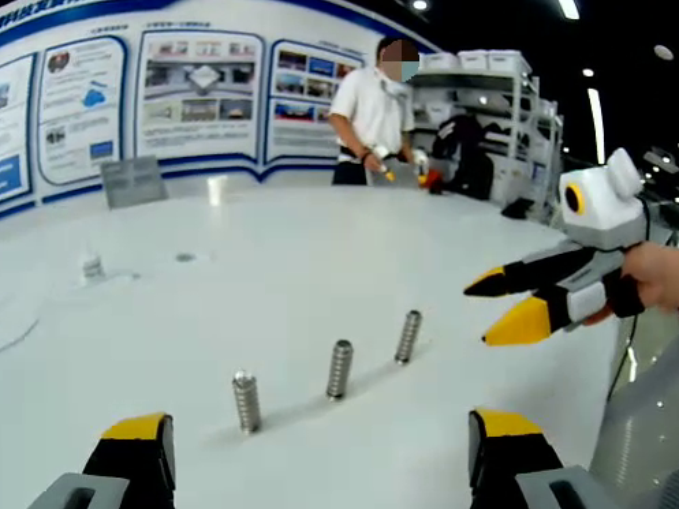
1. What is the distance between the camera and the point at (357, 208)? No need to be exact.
92 centimeters
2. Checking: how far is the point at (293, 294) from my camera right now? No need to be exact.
38 centimeters
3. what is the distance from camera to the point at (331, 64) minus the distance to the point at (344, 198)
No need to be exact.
118 centimeters
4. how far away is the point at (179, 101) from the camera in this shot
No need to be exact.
164 centimeters
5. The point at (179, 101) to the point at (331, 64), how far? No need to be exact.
137 centimeters
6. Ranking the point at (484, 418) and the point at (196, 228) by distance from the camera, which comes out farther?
the point at (196, 228)
